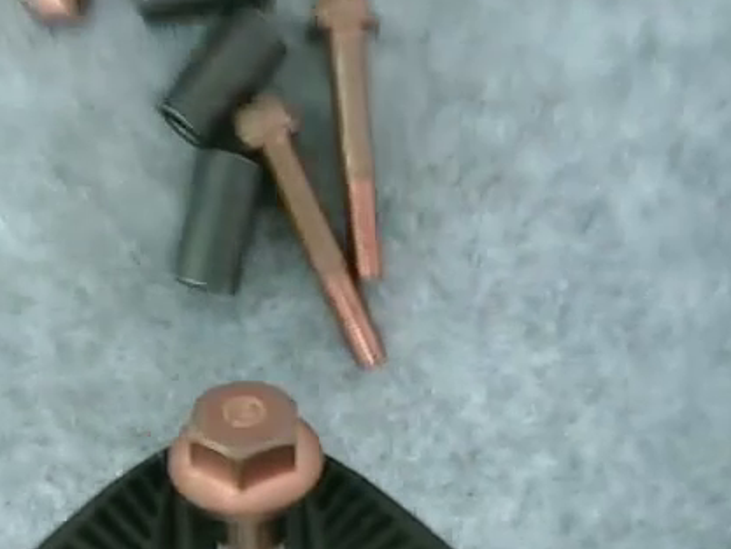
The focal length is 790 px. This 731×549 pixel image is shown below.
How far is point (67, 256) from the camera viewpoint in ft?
0.680

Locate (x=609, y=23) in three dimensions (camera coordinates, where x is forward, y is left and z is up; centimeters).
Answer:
(24.0, -6.9, 7.1)

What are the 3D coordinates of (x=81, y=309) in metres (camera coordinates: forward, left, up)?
(0.207, 0.076, -0.009)

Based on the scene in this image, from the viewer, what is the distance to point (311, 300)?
0.220 m

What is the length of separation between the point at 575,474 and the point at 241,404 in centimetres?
14.9

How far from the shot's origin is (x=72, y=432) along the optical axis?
0.205 m

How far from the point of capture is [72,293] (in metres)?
0.207

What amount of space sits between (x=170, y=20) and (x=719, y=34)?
15.8 cm

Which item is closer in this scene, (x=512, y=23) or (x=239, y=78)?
(x=239, y=78)

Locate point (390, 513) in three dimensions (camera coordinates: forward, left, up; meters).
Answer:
(0.110, -0.003, -0.034)

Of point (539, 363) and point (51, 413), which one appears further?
point (539, 363)

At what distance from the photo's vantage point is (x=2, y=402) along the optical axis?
0.202 meters

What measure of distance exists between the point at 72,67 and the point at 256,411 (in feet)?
0.450

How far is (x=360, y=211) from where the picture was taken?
0.215m

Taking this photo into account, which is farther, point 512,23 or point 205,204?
point 512,23

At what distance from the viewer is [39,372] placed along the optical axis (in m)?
0.204

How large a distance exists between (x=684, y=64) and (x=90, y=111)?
169mm

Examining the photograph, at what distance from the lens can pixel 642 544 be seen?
237 millimetres

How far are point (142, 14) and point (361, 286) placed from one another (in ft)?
0.299

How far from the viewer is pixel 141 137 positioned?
0.212 metres

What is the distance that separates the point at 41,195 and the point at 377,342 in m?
0.099
